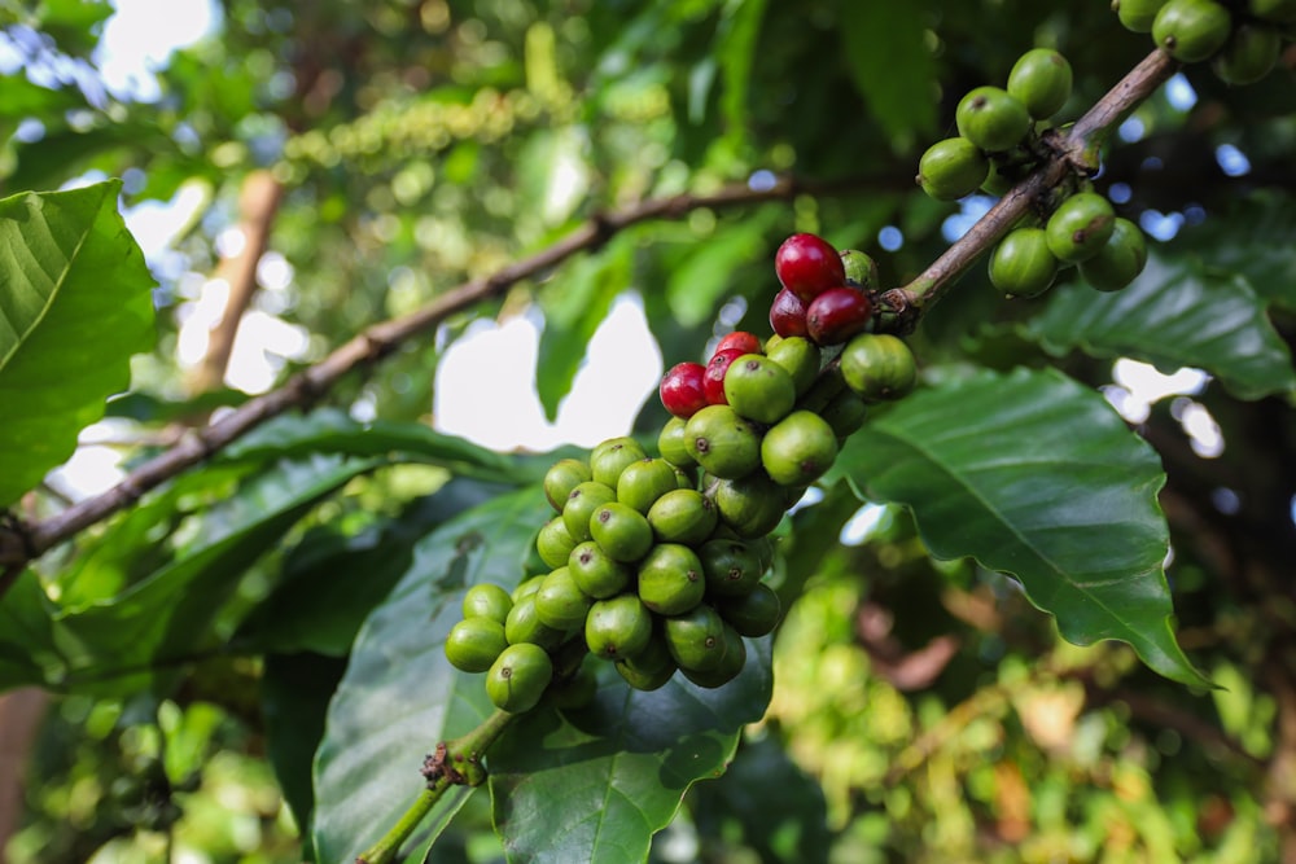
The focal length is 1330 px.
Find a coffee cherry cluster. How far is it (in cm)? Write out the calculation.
Position in the image: (694, 499)
Edge pixels: (507, 709), (876, 270)
Size in the image = sqrt((876 - 507)**2 + (709 - 270)**2) = 573 px
Real size ~ 10.0 cm
Distance from the camera = focal length * real size / size in the image = 1330 * 10.0 / 573 = 23.2 cm
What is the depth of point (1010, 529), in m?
0.287
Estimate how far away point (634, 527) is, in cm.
22.8
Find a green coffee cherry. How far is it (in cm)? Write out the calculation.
Position in the image: (879, 367)
Edge pixels: (841, 352), (916, 381)
Size in the image = sqrt((916 - 841)**2 + (381 - 352)**2) = 80 px
Real size ~ 1.3 cm
Distance from the camera = focal length * real size / size in the image = 1330 * 1.3 / 80 = 21.6 cm
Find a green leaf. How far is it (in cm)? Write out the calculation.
Position in the image: (1034, 499)
Edge pixels: (897, 403), (1205, 680)
Size in the image = sqrt((1205 - 897)**2 + (680 - 403)**2) = 414 px
Real size ~ 9.2 cm
Distance from the camera = focal length * real size / size in the image = 1330 * 9.2 / 414 = 29.6 cm
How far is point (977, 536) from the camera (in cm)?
28.6
